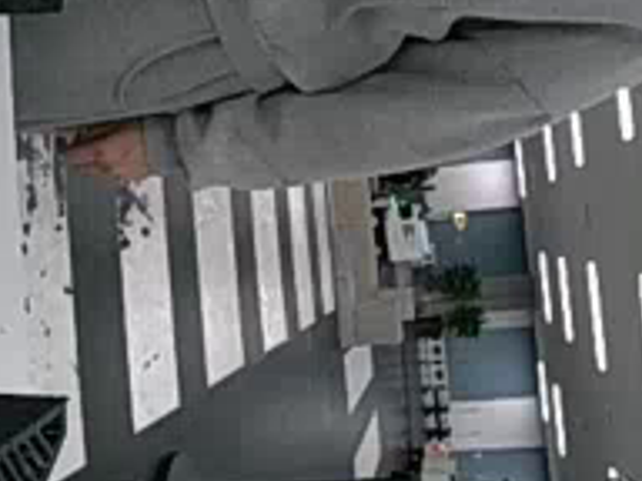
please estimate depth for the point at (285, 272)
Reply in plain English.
I'd say 4.69 meters.

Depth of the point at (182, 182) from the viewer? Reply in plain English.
3.01 meters.

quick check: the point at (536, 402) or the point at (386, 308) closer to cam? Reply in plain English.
It looks like the point at (386, 308) is nearer.

